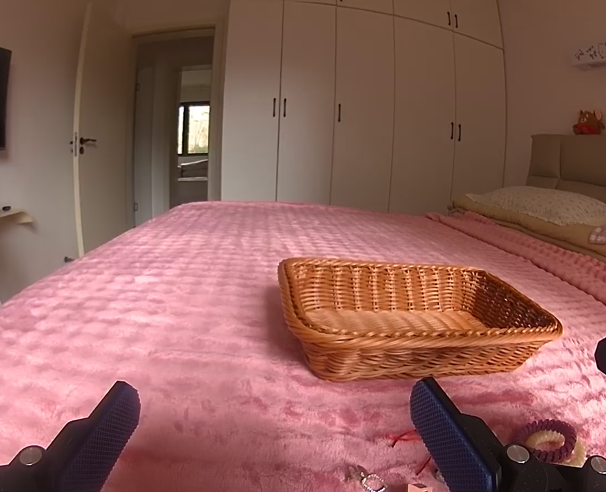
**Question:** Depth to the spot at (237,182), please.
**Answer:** Somewhere near 215.0 cm.

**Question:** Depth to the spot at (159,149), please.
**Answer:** Somewhere near 364.6 cm.

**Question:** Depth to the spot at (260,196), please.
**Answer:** Somewhere near 219.0 cm.

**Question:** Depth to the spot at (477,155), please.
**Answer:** Somewhere near 223.5 cm.

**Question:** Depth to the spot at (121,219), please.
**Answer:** Somewhere near 266.8 cm.

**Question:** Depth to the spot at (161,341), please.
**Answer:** Somewhere near 30.2 cm.

